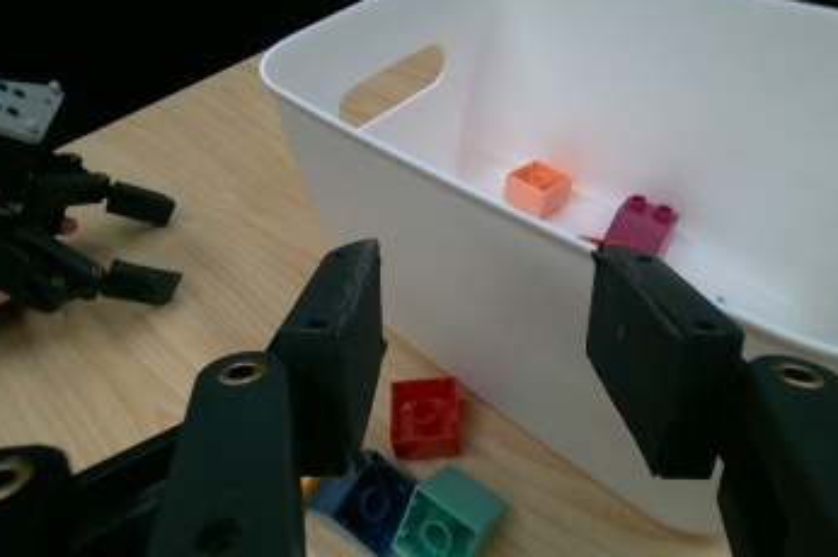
Input: The red block near 425,398 width? Answer in centimetres.
Output: 3.2 centimetres
Input: The red block near 425,398 is how far from the white bin near 754,107? Answer in centimetres.
Output: 21.5 centimetres
Input: closer to camera: the red block near 425,398 or the teal block near 454,509?
Output: the teal block
